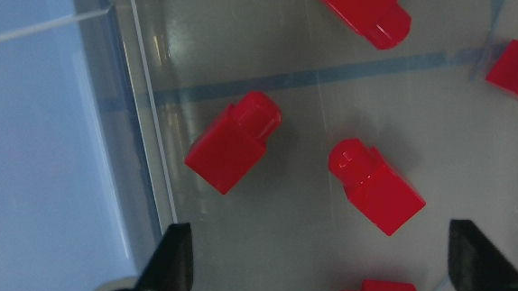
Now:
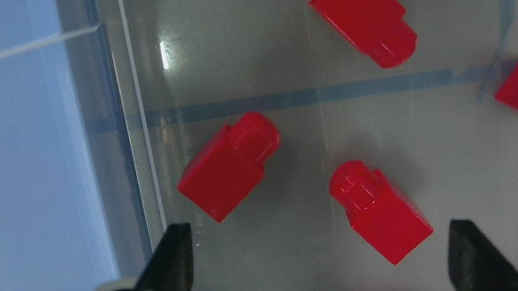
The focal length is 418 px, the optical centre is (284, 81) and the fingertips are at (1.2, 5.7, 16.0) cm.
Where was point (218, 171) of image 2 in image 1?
[223, 146]
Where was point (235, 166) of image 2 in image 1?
[239, 141]
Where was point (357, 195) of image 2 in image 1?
[354, 170]
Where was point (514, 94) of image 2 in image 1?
[503, 75]
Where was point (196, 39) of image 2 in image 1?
[201, 22]
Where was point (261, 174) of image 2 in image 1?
[263, 149]
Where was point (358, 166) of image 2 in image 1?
[355, 143]
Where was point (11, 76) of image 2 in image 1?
[26, 55]
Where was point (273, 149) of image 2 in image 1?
[275, 126]
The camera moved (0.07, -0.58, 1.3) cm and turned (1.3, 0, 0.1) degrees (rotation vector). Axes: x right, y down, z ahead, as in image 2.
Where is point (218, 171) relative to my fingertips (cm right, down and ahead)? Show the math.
Same point in image 1: (223, 146)
Lens distortion: small
Corrected for the turn = (223, 146) rotated by (-1.3, 0, -0.1) degrees = (223, 156)
Shift in y = 156 - 171 = -15 px
Pixels from centre = 156 - 81 = 75 px
Depth = (focal length * move down - pixels from centre * move ahead) / shift = (418 * (-0.58) - 75 * 1.3) / (-15) = (-242.44 - 97.5) / (-15) = -339.94 / (-15) = 22.7 cm
Right of the camera = (x - centre x) * depth / focal length = (218 - 284) * 22.7 / 418 = -3.6 cm
Down from the camera = (y - centre y) * depth / focal length = (171 - 81) * 22.7 / 418 = 4.9 cm
From the fingertips = (right, down, depth) - fingertips = (-3.6, 4.9, 22.7) - (1.2, 5.7, 16.0) = (-4.8, -0.8, 6.7) cm
Would closing now pinch that exact spot? no
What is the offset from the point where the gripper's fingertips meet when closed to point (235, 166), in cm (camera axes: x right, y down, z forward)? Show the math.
Same point in image 1: (239, 141)
Lens distortion: small
Corrected for the turn = (239, 141) rotated by (-1.3, 0, -0.1) degrees = (239, 151)
Shift in y = 151 - 166 = -15 px
Pixels from centre = 151 - 81 = 70 px
Depth = (focal length * move down - pixels from centre * move ahead) / shift = (418 * (-0.58) - 70 * 1.3) / (-15) = (-242.44 - 91) / (-15) = -333.44 / (-15) = 22.2 cm
Right of the camera = (x - centre x) * depth / focal length = (235 - 284) * 22.2 / 418 = -2.6 cm
Down from the camera = (y - centre y) * depth / focal length = (166 - 81) * 22.2 / 418 = 4.5 cm
From the fingertips = (right, down, depth) - fingertips = (-2.6, 4.5, 22.2) - (1.2, 5.7, 16.0) = (-3.8, -1.2, 6.2) cm
Would closing now pinch that exact spot? no
